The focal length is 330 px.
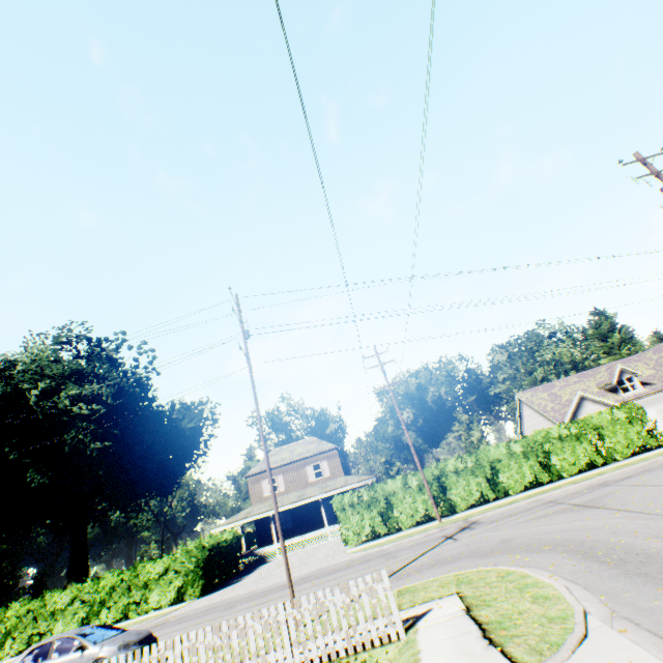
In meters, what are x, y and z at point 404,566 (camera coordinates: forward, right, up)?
(13.15, 2.90, -9.31)

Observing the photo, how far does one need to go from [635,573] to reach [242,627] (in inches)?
334

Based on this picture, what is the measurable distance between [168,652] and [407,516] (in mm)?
17544

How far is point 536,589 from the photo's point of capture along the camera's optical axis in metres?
7.23

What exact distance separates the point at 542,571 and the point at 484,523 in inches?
350

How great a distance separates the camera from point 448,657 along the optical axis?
5.77m

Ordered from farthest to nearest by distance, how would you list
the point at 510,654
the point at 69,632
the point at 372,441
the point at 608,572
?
the point at 372,441
the point at 69,632
the point at 608,572
the point at 510,654

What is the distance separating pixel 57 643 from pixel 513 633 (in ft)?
45.8

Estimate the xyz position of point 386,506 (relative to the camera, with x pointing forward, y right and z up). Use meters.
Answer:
(23.39, 3.91, -12.32)

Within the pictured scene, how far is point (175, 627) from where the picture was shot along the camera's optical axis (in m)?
15.3

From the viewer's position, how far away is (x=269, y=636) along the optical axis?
7453 millimetres

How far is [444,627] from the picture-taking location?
688 centimetres

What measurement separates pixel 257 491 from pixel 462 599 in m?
31.4

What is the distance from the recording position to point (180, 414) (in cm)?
4881

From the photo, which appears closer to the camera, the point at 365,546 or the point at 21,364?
the point at 365,546

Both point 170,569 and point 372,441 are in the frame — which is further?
point 372,441

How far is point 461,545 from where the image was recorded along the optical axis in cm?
1345

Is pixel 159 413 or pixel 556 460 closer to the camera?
pixel 556 460

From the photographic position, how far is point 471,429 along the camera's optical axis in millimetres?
45031

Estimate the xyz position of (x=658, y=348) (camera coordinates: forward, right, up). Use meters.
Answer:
(35.81, 35.31, -1.85)

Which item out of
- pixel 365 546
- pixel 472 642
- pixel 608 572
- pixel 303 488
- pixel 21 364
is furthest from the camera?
pixel 21 364

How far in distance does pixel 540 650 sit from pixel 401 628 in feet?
10.0

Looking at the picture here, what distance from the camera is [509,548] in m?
11.0
